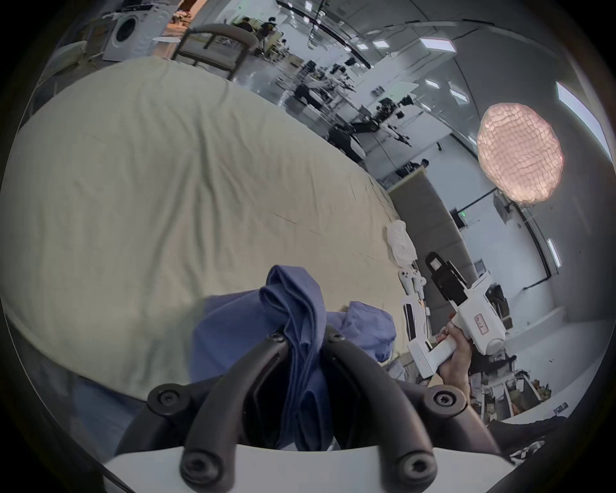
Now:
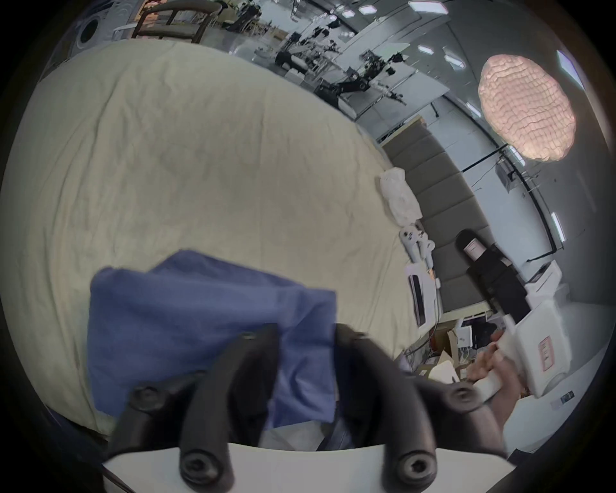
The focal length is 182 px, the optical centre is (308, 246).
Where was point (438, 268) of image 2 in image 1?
[428, 299]
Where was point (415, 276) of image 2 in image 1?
[408, 305]
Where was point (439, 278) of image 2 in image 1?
[429, 307]
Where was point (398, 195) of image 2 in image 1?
[399, 243]
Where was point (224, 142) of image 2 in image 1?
[298, 212]
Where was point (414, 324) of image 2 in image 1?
[407, 339]
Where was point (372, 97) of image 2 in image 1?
[381, 136]
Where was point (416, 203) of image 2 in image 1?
[413, 249]
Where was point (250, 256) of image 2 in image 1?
[321, 289]
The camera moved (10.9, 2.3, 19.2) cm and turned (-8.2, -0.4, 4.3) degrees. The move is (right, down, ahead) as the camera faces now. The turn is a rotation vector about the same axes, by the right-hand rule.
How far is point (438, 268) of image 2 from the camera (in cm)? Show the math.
Same point in image 1: (428, 299)
Lens distortion: too large to triangulate
Estimated depth: about 73.3 cm
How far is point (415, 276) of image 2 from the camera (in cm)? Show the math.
Same point in image 1: (408, 305)
Lens distortion: too large to triangulate
Estimated depth: about 51.5 cm
